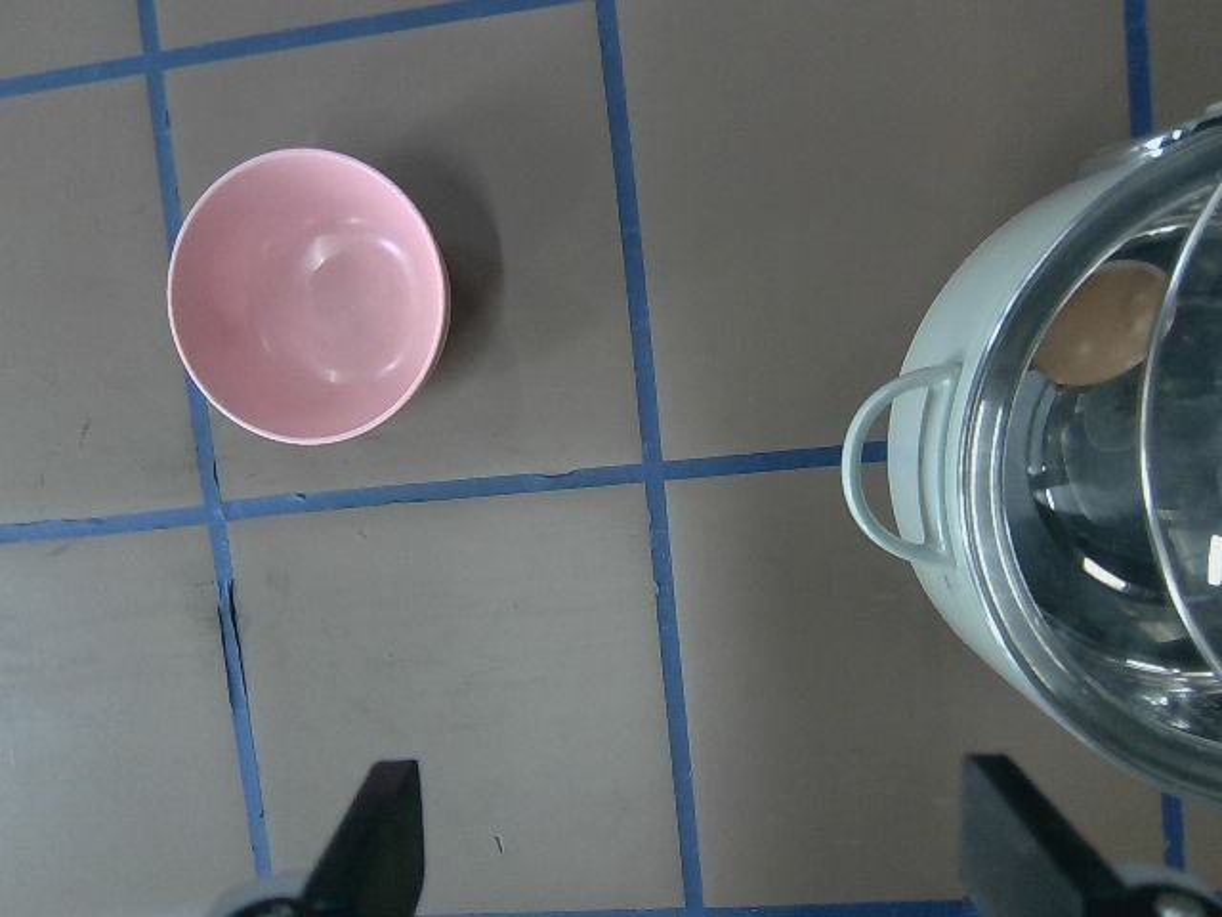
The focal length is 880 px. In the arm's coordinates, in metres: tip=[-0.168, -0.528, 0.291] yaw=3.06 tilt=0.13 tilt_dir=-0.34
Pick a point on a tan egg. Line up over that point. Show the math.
Tan egg: at (1096, 339)
Where the gripper would land: (714, 534)
Error right in the image: about 0.152 m
Error up in the image: about 0.090 m
Image right, in the arm's axes = (cos(yaw), sin(yaw)) = (cos(3.06), sin(3.06)) = (-0.997, 0.082)
Image up, in the arm's axes = (-sin(yaw), cos(yaw)) = (-0.082, -0.997)
Move = error right * image right + error up * image up = 0.152 * (-0.997, 0.082) + 0.090 * (-0.082, -0.997) = (-0.159, -0.077) m
New position = tip + move = (-0.168, -0.528) + (-0.159, -0.077) = (-0.327, -0.605) m
Distance to move = sqrt((-0.159)^2 + (-0.077)^2) = 0.177 m
Lined up already (within 0.02 m)? 0.177 >= 0.02, so no
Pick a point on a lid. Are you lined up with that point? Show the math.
Lid: at (1180, 381)
Where the gripper would land: (714, 534)
Error right in the image: about 0.200 m
Error up in the image: about 0.073 m
Image right, in the arm's axes = (cos(yaw), sin(yaw)) = (cos(3.06), sin(3.06)) = (-0.997, 0.082)
Image up, in the arm's axes = (-sin(yaw), cos(yaw)) = (-0.082, -0.997)
Move = error right * image right + error up * image up = 0.200 * (-0.997, 0.082) + 0.073 * (-0.082, -0.997) = (-0.205, -0.056) m
New position = tip + move = (-0.168, -0.528) + (-0.205, -0.056) = (-0.373, -0.584) m
Distance to move = sqrt((-0.205)^2 + (-0.056)^2) = 0.213 m
Lined up (within 0.02 m)? 0.213 >= 0.02, so no
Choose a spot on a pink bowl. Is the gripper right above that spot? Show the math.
Pink bowl: at (308, 272)
Where the gripper would land: (714, 534)
Error right in the image: about -0.206 m
Error up in the image: about 0.136 m
Image right, in the arm's axes = (cos(yaw), sin(yaw)) = (cos(3.06), sin(3.06)) = (-0.997, 0.082)
Image up, in the arm's axes = (-sin(yaw), cos(yaw)) = (-0.082, -0.997)
Move = error right * image right + error up * image up = -0.206 * (-0.997, 0.082) + 0.136 * (-0.082, -0.997) = (0.194, -0.152) m
New position = tip + move = (-0.168, -0.528) + (0.194, -0.152) = (0.026, -0.680) m
Distance to move = sqrt(0.194^2 + (-0.152)^2) = 0.246 m
Lined up (within 0.02 m)? 0.246 >= 0.02, so no
